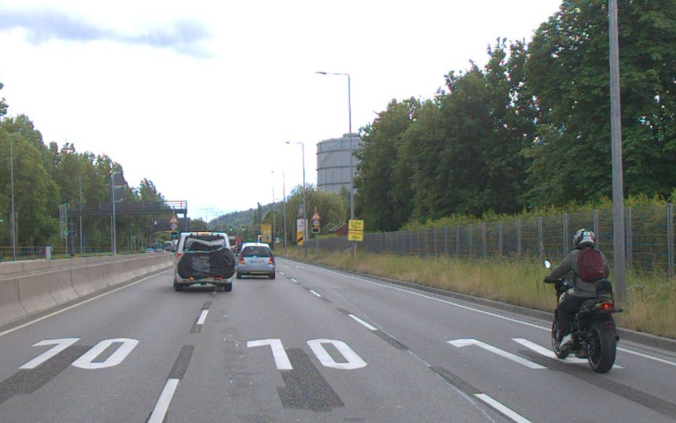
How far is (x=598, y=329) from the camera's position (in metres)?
12.1

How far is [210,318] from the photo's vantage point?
20.9 meters

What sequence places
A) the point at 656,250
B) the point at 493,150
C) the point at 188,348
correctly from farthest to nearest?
the point at 493,150 > the point at 656,250 > the point at 188,348

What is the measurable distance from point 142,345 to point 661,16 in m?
32.2

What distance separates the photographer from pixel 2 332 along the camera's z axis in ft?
56.6

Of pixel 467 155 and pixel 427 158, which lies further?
pixel 427 158

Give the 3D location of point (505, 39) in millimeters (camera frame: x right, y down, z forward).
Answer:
(11563, -11330, 70635)

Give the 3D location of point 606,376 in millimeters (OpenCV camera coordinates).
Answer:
(3138, 1843, 11890)

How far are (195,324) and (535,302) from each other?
25.6 feet

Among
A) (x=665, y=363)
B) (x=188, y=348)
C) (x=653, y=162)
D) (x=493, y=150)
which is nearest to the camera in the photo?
(x=665, y=363)

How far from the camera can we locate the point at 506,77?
2888 inches

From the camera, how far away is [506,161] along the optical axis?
215ft

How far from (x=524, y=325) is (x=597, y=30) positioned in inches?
1014

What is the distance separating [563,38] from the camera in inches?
1633

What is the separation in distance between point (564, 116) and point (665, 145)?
698 centimetres

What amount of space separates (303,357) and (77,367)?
3036mm

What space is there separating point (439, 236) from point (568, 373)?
36.2 m

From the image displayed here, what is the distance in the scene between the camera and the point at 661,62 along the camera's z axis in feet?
136

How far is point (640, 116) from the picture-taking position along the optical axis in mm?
40341

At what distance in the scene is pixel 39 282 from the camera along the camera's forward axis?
22.6 meters

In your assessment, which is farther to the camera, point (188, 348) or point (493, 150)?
point (493, 150)

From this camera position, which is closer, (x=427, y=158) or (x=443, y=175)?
(x=443, y=175)

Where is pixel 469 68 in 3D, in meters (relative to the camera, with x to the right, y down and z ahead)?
(9.27, -9.61, 71.88)
